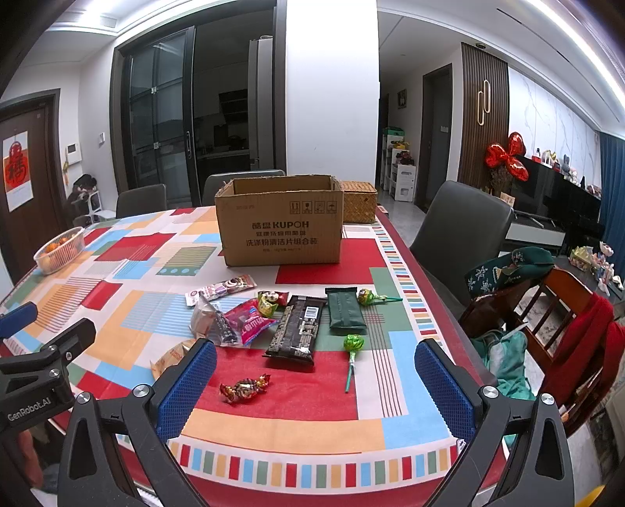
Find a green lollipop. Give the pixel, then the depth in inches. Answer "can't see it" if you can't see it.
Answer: (352, 345), 11.0 inches
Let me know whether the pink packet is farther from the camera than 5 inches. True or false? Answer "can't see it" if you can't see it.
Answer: true
